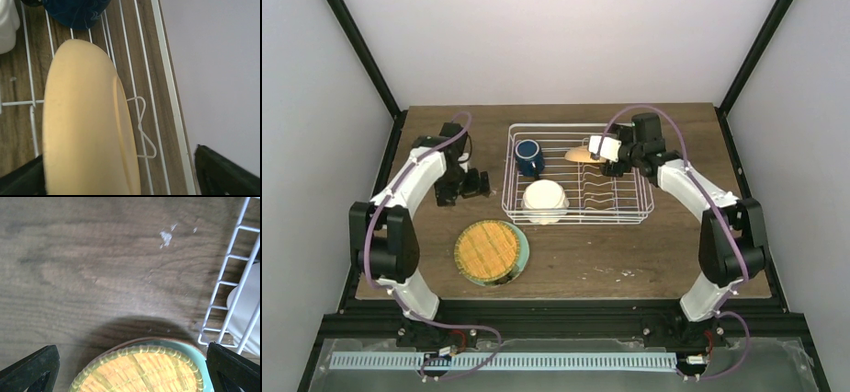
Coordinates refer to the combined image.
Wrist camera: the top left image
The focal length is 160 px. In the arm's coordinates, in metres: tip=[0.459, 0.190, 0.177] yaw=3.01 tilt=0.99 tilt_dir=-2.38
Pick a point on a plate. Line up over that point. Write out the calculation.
Plate: at (85, 122)
Going straight down, the gripper lands at: (125, 154)
Gap right in the image: about -0.031 m
Gap up in the image: about 0.016 m
Image right, in the arm's axes = (cos(yaw), sin(yaw)) = (cos(3.01), sin(3.01)) = (-0.991, 0.131)
Image up, in the arm's axes = (-sin(yaw), cos(yaw)) = (-0.131, -0.991)
Move = gap right * image right + gap up * image up = -0.031 * (-0.991, 0.131) + 0.016 * (-0.131, -0.991) = (0.029, -0.020) m
Goal = tip + move = (0.459, 0.190) + (0.029, -0.020) = (0.488, 0.170) m
Length of the move = sqrt(0.029^2 + (-0.020)^2) = 0.035 m
Already lined up (within 0.02 m)? 0.035 >= 0.02, so no
